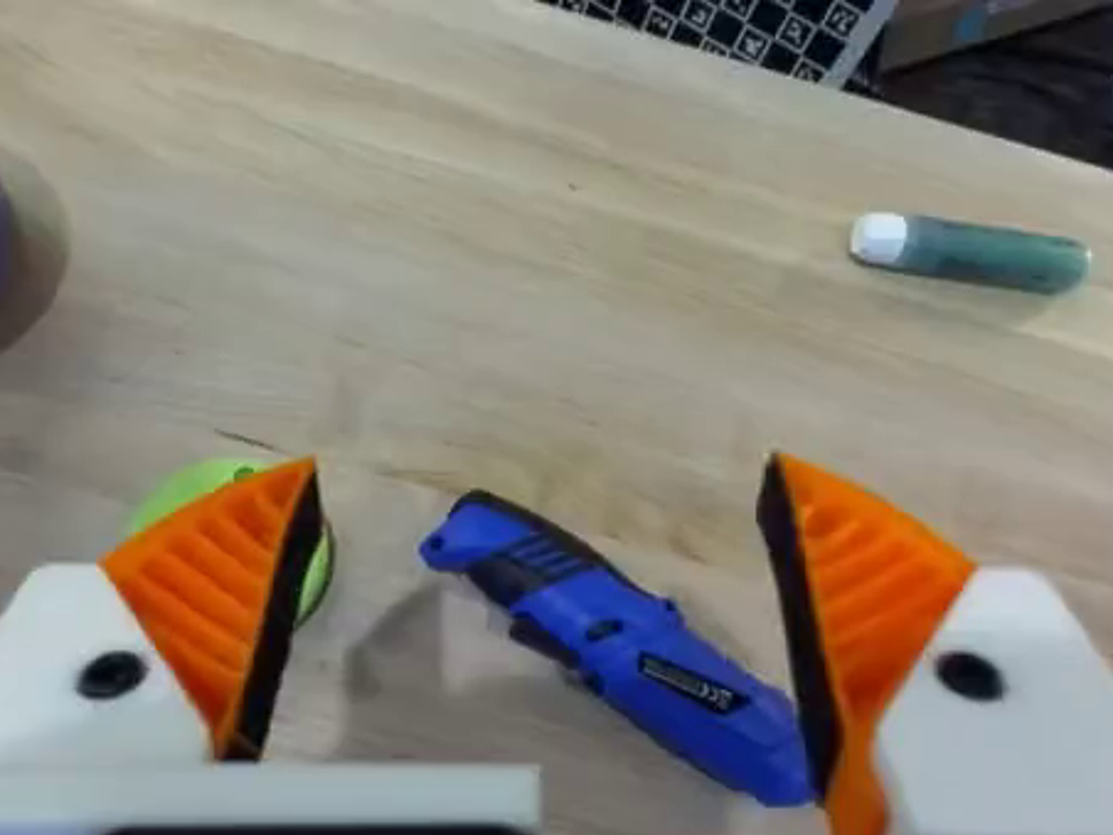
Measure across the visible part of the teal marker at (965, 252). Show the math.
Actual size ≈ 13.4 cm
Opposite edges: (852, 235), (1085, 270)
Apparent size = √((1085 - 852)² + (270 - 235)²) = 236 px
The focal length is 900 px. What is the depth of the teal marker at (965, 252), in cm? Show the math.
Depth = focal length · actual size / apparent size = 900 · 13.4 / 236 = 51.1 cm
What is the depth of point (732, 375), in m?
0.489
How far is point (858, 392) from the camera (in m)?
0.495
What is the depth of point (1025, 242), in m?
0.506
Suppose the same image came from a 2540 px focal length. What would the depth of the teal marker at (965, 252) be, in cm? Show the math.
Depth = focal length · actual size / apparent size = 2540 · 13.4 / 236 = 144.2 cm
